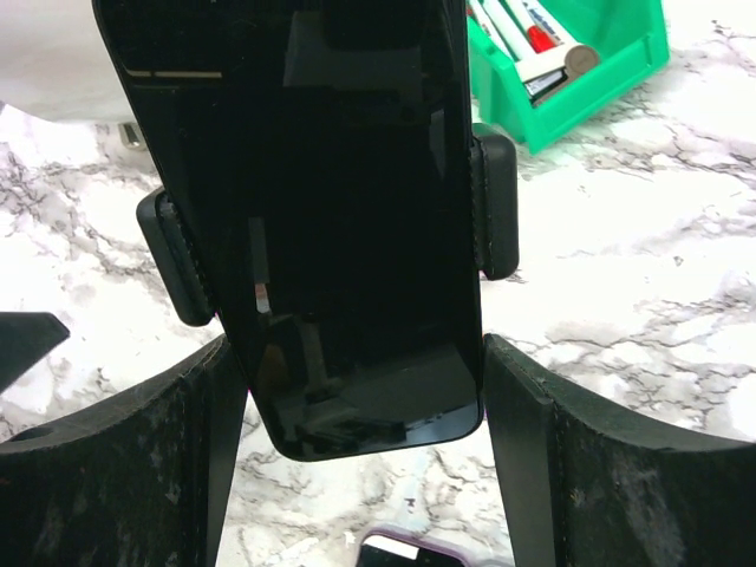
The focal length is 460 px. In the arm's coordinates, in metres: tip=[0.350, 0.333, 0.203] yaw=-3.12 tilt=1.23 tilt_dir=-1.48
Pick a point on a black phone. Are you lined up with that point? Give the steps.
Black phone: at (308, 138)
Going straight down, the gripper lands at: (363, 347)
Gap right in the picture ≈ 0.004 m
Gap up in the picture ≈ 0.031 m
Picture right, in the arm's axes = (cos(yaw), sin(yaw)) = (cos(-3.12), sin(-3.12)) = (-1.000, -0.022)
Picture up, in the arm's axes = (-sin(yaw), cos(yaw)) = (0.022, -1.000)
Move = gap right × picture right + gap up × picture up = 0.004 × (-1.000, -0.022) + 0.031 × (0.022, -1.000) = (-0.003, -0.031) m
Goal = tip + move = (0.350, 0.333) + (-0.003, -0.031) = (0.347, 0.302) m
Length of the move = √((-0.003)² + (-0.031)²) = 0.031 m
Lined up (within 0.02 m)? 0.031 ≥ 0.02, so no
